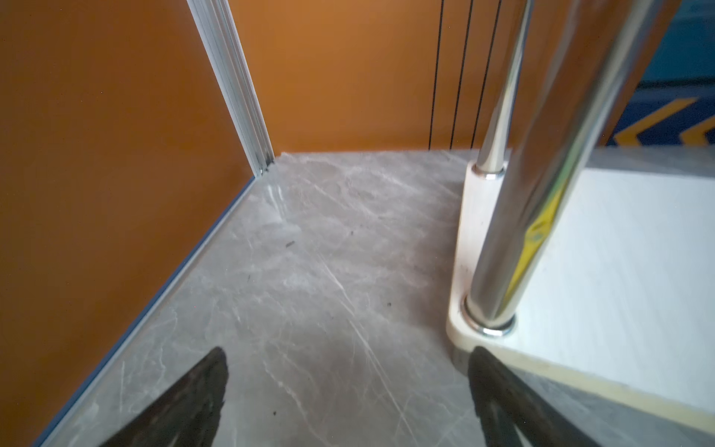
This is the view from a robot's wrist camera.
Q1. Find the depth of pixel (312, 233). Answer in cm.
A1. 32.2 cm

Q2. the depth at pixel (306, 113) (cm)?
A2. 47.7 cm

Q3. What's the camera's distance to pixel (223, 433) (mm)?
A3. 179 mm

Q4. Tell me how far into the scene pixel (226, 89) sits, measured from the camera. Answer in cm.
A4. 43.3 cm

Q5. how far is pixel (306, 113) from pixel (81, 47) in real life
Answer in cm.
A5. 29.6 cm

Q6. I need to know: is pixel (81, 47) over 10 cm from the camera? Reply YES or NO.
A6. YES

